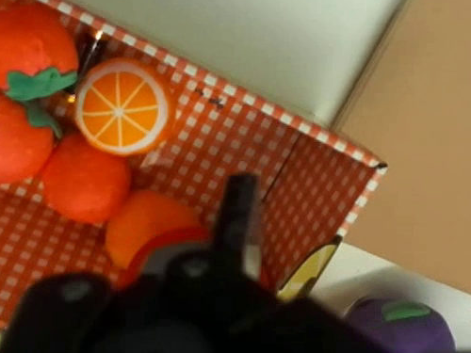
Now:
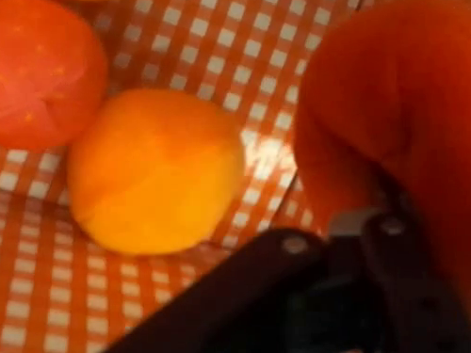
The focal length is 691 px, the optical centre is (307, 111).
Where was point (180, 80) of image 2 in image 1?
[177, 182]
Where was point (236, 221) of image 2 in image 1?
hidden
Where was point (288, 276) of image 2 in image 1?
on the gripper
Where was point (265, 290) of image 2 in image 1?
on the gripper
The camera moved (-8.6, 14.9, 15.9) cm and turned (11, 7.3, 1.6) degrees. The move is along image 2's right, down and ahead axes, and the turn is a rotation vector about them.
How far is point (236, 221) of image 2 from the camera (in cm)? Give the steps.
In image 1: hidden, so can't triangulate
Depth by eye ≈ 27.5 cm
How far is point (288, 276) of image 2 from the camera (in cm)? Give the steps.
In image 1: it moves with the camera, so can't triangulate
Depth by eye ≈ 11.0 cm
